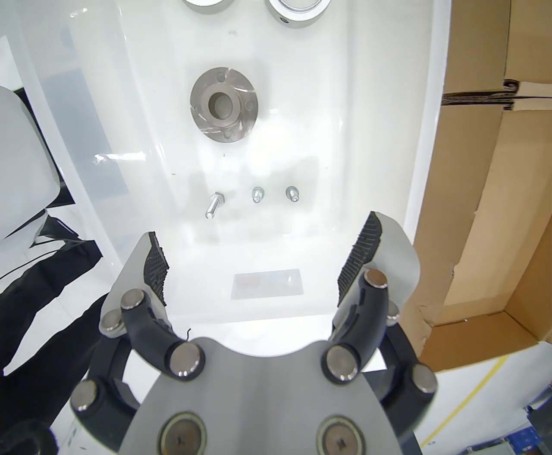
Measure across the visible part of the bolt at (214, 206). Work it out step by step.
Actual span: about 2.7 cm
Edge pixels: (211, 218), (219, 193)
Span in pixels = sqrt((219 - 211)^2 + (218 - 193)^2) = 26 px
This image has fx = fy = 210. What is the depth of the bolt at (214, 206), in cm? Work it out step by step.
Depth = focal length * actual span / span in pixels = 210 * 2.7 / 26 = 21.8 cm
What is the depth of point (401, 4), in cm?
14.0
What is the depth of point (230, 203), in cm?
21.7
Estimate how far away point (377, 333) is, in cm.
6.6
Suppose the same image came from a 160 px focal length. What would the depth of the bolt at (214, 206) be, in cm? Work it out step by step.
Depth = focal length * actual span / span in pixels = 160 * 2.7 / 26 = 16.6 cm
